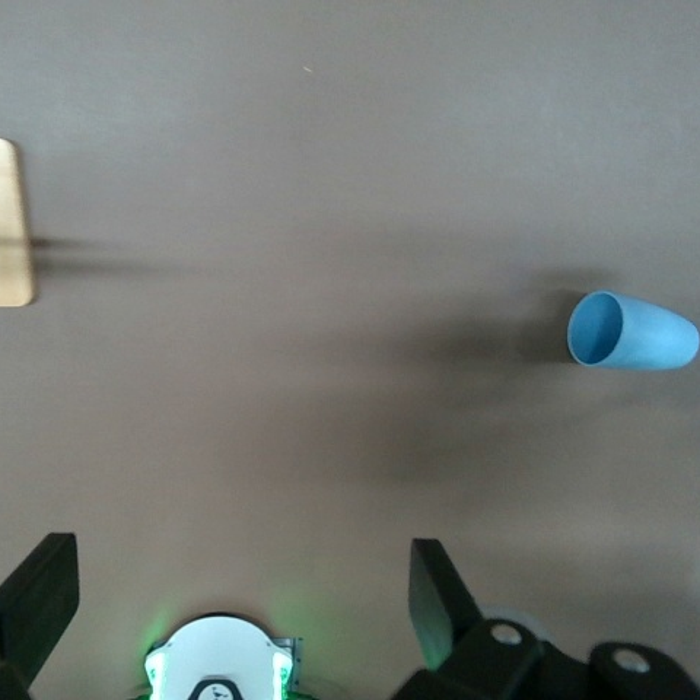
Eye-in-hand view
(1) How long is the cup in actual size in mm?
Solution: 127
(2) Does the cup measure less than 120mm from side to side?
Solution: Yes
